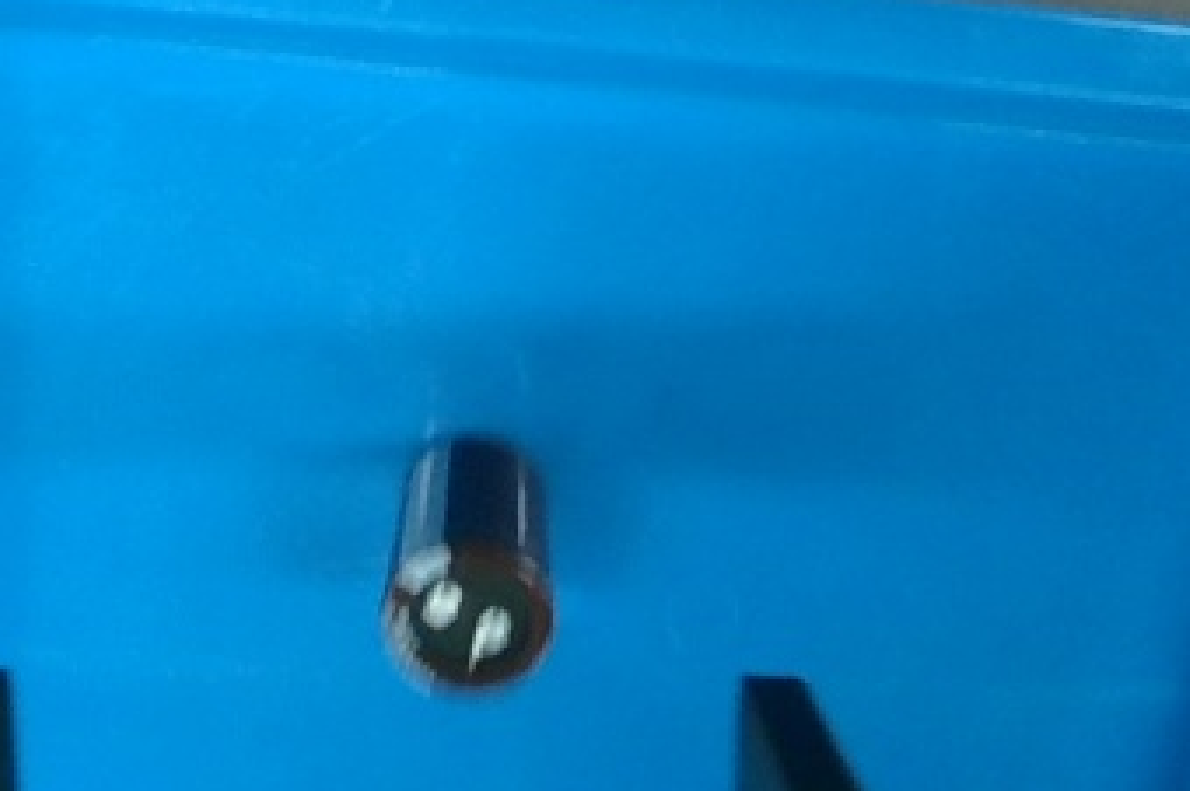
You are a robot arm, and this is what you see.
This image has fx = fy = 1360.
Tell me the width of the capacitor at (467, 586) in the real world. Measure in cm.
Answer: 2.7 centimetres
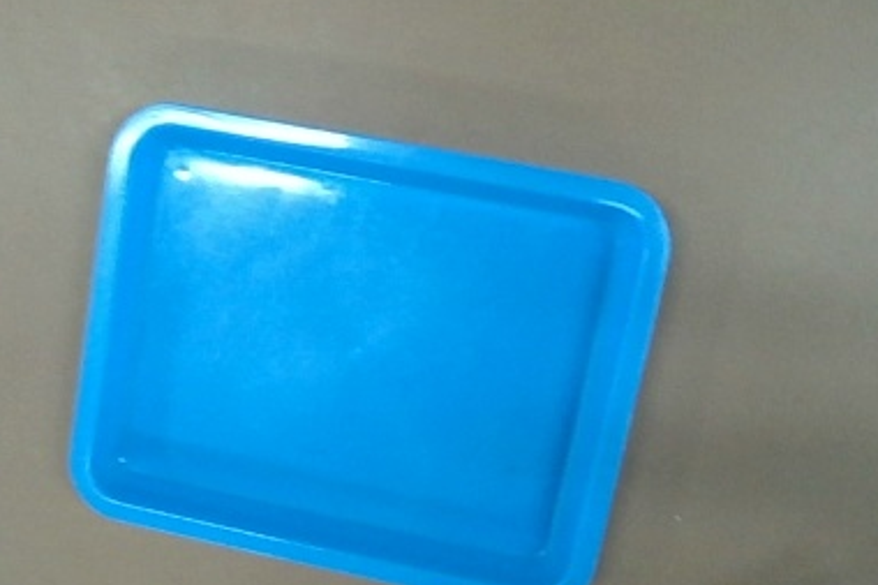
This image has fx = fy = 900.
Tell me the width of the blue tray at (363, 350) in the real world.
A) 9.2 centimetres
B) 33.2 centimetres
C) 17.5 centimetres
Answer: B
